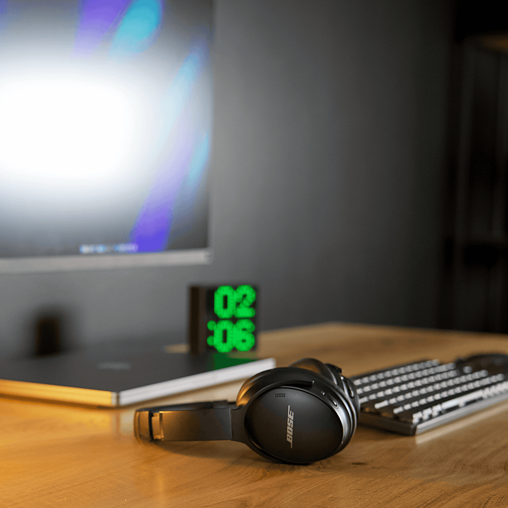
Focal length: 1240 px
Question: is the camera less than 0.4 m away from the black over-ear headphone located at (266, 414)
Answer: no

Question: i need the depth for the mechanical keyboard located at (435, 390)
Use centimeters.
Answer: 119.5 cm or so.

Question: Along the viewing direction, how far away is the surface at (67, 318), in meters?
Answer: Around 1.573 m.

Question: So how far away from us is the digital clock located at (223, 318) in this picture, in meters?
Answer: That's 1.457 m.

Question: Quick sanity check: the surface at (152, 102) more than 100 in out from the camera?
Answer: no

